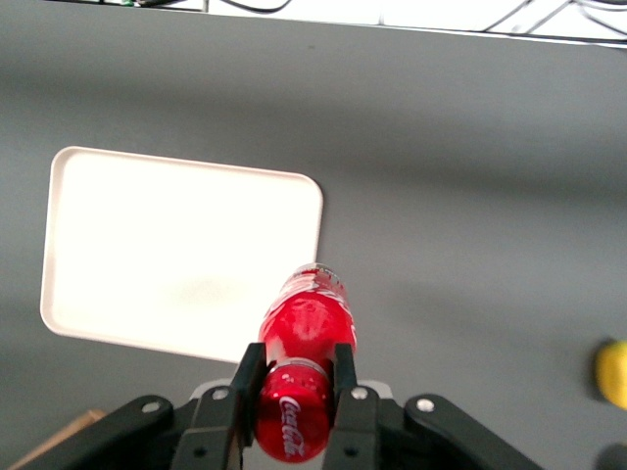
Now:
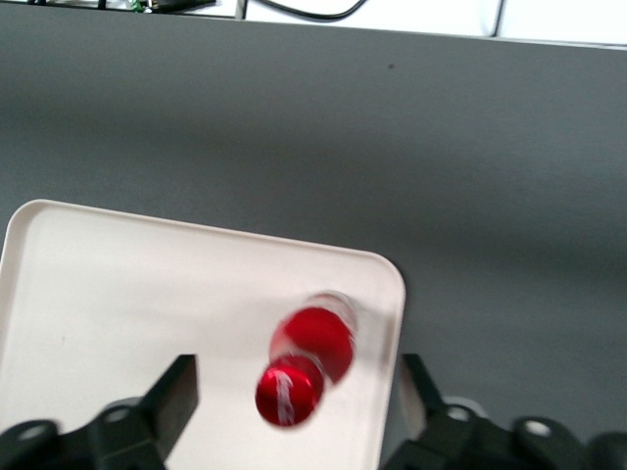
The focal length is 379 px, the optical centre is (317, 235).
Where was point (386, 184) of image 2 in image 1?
[309, 129]
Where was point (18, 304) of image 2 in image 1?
[64, 219]
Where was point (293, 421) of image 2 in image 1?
moved
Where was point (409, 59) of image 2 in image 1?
[323, 41]
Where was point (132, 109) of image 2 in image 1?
[132, 80]
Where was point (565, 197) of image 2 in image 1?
[425, 134]
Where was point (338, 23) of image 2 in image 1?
[274, 15]
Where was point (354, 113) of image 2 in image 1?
[287, 80]
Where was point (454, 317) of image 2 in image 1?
[354, 214]
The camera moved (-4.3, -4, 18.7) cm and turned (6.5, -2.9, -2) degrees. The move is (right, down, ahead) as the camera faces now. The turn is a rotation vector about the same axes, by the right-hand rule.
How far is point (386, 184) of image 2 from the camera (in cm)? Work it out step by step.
Same point in image 1: (309, 129)
Lens distortion: small
With the camera's turn undone = (309, 129) rotated by (-6.5, 2.9, 2) degrees = (331, 174)
Parallax in x = 331 - 386 = -55 px
Pixels from centre = 331 - 317 = 14 px
Depth = (focal length * move right - pixels from centre * move ahead) / parallax = (379 * (-4.3) - 14 * 18.7) / (-55) = (-1629.7 - 261.8) / (-55) = -1891.5 / (-55) = 34.4 cm
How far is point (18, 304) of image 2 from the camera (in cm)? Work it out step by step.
Same point in image 1: (64, 219)
Lens distortion: small
With the camera's turn undone = (64, 219) rotated by (-6.5, 2.9, 2) degrees = (91, 254)
Parallax in x = 91 - 18 = 73 px
Pixels from centre = 91 - 317 = -226 px
Depth = (focal length * move right - pixels from centre * move ahead) / parallax = (379 * (-4.3) - (-226) * 18.7) / 73 = (-1629.7 - (-4226.2)) / 73 = 2596.5 / 73 = 35.6 cm
